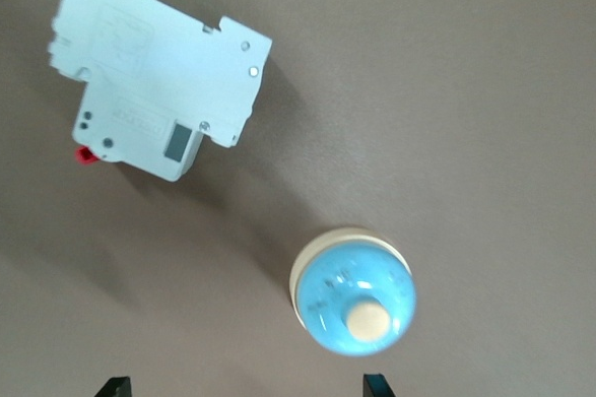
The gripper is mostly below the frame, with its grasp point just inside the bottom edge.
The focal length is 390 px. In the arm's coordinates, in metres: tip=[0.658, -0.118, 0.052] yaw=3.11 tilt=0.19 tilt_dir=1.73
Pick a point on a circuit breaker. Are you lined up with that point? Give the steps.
Circuit breaker: at (154, 90)
Spot straight below the gripper: (248, 314)
Gap right in the image ~ -0.033 m
Gap up in the image ~ 0.116 m
Image right, in the arm's axes = (cos(yaw), sin(yaw)) = (cos(3.11), sin(3.11)) = (-1.000, 0.032)
Image up, in the arm's axes = (-sin(yaw), cos(yaw)) = (-0.032, -1.000)
Move = gap right * image right + gap up * image up = -0.033 * (-1.000, 0.032) + 0.116 * (-0.032, -1.000) = (0.029, -0.117) m
Target = tip + move = (0.658, -0.118) + (0.029, -0.117) = (0.687, -0.235) m
Distance to move = sqrt(0.029**2 + (-0.117)**2) = 0.121 m
Lined up (within 0.02 m)? 0.121 >= 0.02, so no
